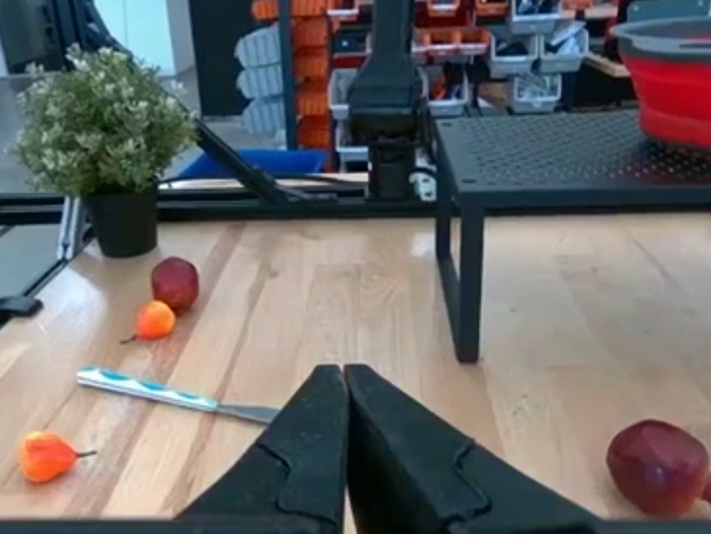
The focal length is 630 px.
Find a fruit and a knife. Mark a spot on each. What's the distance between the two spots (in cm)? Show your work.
Fruit: pixel (172, 279), depth ≈ 56.2 cm
Knife: pixel (94, 377), depth ≈ 47.7 cm
Gap in the image plane ≈ 8.7 cm
Depth gap = 56.2 - 47.7 = 8.5 cm
Straight-line distance = √(gap in the image plane² + depth gap²) = √(8.7² + 8.5²) = 12.2 cm
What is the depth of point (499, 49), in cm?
223.7
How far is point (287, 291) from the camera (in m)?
0.601
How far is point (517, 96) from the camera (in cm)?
225.9
